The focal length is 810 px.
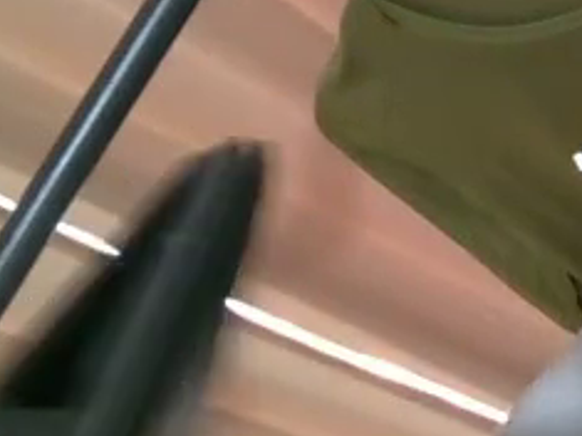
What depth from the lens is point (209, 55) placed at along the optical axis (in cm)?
75.4

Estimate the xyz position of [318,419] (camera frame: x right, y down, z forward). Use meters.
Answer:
(0.034, 0.221, 0.908)

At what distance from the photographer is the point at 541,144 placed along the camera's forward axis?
635mm

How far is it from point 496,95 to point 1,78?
38.9 cm

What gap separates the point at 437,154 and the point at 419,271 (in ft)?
0.74

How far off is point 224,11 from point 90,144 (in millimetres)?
341

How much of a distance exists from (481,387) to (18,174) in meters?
0.56

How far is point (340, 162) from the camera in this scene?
82.3 centimetres

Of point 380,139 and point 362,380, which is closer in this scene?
point 380,139

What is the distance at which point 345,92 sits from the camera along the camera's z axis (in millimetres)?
683

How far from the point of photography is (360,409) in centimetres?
92.0

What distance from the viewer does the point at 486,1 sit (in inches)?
21.29

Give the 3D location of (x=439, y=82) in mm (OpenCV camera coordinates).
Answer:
(117, -106, 626)

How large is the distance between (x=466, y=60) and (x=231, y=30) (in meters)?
0.25

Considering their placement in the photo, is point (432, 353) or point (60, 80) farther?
point (432, 353)

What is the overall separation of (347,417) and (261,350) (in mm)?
139

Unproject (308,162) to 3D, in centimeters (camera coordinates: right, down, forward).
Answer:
(2.1, -5.5, 81.3)

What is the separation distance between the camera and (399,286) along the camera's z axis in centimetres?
88.4

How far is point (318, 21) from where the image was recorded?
2.520 feet

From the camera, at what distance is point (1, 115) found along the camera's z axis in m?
0.70
